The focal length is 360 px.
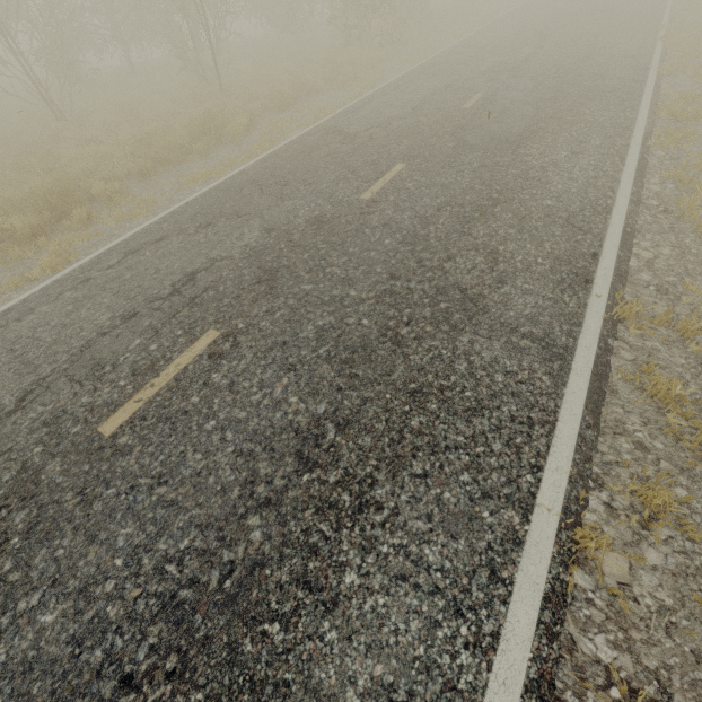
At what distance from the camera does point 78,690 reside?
2.14 metres

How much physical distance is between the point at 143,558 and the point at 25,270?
639 cm

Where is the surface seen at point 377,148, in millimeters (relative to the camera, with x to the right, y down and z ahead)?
(557, -4276, 7600)

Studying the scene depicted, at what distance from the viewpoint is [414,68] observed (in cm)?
1287

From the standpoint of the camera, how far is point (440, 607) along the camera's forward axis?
2.29 metres

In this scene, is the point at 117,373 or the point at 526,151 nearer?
the point at 117,373

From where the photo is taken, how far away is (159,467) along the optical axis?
307cm

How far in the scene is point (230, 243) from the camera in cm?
558

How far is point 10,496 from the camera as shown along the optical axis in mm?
3035

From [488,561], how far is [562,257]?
3742 mm

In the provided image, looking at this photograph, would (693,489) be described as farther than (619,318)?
No

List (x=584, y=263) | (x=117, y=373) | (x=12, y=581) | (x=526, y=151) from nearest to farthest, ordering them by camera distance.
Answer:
(x=12, y=581), (x=117, y=373), (x=584, y=263), (x=526, y=151)

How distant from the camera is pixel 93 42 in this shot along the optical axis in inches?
687

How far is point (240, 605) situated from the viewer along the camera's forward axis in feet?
7.76

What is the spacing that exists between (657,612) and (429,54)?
1845 cm

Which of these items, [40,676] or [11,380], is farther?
[11,380]

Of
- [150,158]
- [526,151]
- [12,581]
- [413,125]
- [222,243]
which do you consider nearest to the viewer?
[12,581]

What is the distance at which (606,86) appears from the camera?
8.83 metres

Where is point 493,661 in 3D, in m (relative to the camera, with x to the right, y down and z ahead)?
(0.83, 1.80, 2.11)

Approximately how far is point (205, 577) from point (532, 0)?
104 feet

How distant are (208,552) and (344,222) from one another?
182 inches

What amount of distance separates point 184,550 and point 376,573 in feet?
4.55

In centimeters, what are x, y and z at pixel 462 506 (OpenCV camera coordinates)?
(82, 114, 268)
